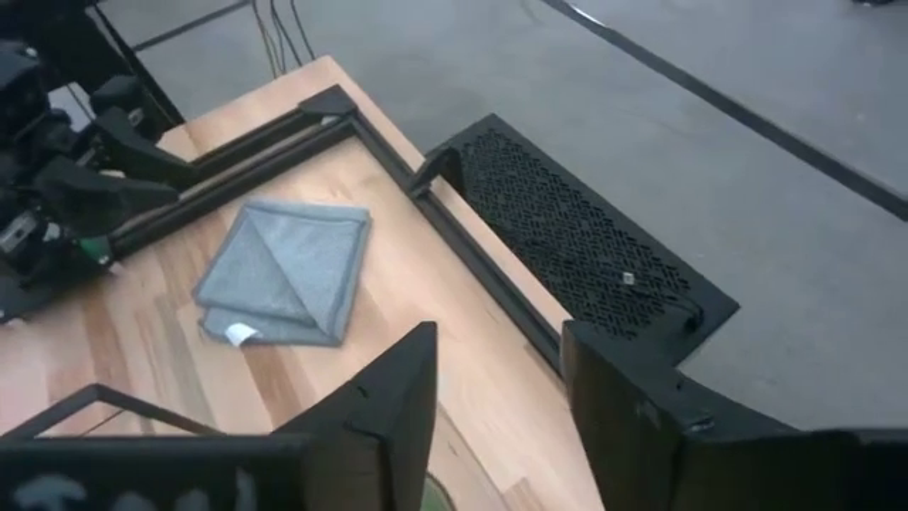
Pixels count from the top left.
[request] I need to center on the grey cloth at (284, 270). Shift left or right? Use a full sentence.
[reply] Aligning the TCP with the grey cloth requires a shift to the left.
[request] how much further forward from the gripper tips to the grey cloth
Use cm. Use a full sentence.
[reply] Looking down the gripper's axis, the fingertips are behind the grey cloth by 33.3 centimeters.
